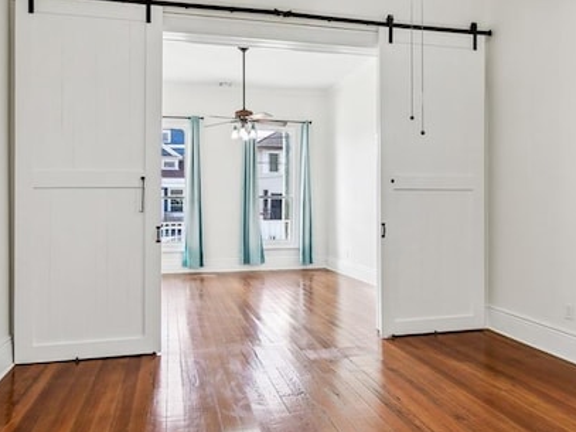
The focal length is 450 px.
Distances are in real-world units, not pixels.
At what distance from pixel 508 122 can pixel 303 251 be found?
4.63 meters

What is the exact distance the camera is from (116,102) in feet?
10.8

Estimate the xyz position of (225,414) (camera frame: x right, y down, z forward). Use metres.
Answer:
(-0.34, 1.06, 2.43)

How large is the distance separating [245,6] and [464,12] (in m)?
2.01

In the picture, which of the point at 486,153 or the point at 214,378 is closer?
the point at 214,378

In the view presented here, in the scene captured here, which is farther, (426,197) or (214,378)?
(426,197)

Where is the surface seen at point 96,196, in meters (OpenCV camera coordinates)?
(-1.41, -0.15, 3.28)

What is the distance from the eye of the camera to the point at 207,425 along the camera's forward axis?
7.54 feet

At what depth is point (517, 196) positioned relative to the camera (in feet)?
12.7

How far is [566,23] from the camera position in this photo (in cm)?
337

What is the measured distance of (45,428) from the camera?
2262 millimetres

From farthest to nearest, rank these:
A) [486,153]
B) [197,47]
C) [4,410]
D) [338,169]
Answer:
1. [338,169]
2. [197,47]
3. [486,153]
4. [4,410]

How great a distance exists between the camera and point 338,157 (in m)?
7.71

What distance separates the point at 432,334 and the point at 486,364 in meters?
0.74

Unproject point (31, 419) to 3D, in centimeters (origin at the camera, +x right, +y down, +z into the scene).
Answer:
(-135, 107, 235)

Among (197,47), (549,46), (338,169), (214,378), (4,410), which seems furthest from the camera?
(338,169)

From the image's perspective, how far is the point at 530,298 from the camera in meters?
3.74

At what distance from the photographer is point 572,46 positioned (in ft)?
10.9

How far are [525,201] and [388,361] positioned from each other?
1783mm

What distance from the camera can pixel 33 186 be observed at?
316 centimetres

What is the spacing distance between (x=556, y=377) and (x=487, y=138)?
2.11 meters

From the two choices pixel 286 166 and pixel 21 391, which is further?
pixel 286 166

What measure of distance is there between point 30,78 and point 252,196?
4788 millimetres
